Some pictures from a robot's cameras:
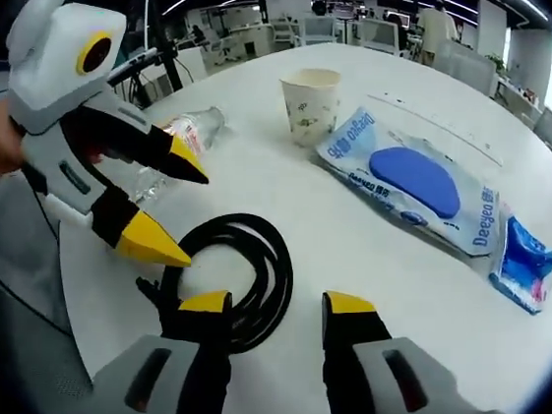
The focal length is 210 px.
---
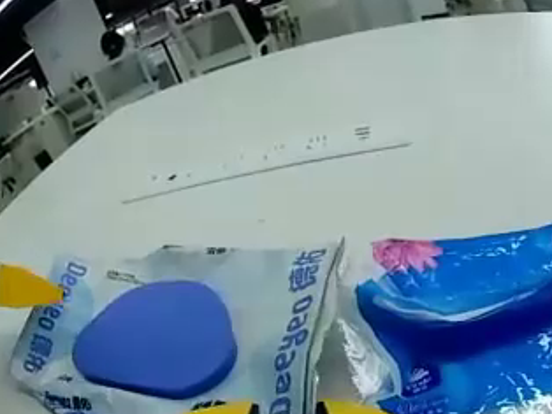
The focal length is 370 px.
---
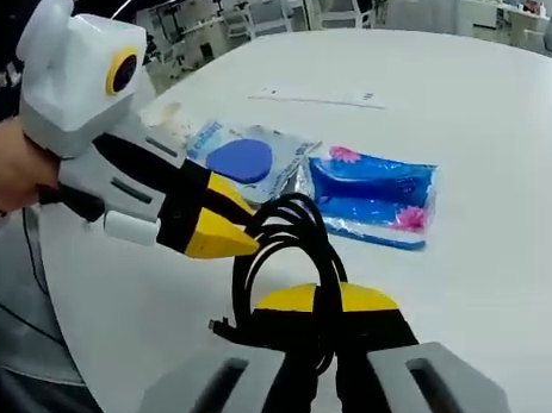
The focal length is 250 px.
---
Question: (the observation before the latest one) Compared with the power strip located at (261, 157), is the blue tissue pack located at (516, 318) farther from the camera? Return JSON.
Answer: {"answer": false}

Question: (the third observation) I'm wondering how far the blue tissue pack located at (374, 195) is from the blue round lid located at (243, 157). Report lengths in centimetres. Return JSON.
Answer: {"answer_cm": 18.2}

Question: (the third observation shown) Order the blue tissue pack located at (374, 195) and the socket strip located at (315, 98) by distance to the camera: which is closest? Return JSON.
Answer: {"answer": "blue tissue pack"}

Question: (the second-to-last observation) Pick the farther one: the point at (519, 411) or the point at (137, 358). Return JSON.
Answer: {"answer": "point at (137, 358)"}

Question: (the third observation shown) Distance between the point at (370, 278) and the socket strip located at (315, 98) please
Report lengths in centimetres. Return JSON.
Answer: {"answer_cm": 34.3}

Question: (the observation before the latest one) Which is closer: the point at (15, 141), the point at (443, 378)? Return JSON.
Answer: {"answer": "point at (443, 378)"}

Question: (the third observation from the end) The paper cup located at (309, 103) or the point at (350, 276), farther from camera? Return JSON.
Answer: {"answer": "paper cup located at (309, 103)"}

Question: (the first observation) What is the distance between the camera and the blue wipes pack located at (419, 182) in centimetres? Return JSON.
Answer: {"answer_cm": 17.1}

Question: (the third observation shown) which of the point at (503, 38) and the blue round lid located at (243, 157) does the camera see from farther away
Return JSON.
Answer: {"answer": "point at (503, 38)"}

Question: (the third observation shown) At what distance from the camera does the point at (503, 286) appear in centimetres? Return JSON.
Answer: {"answer_cm": 13.9}

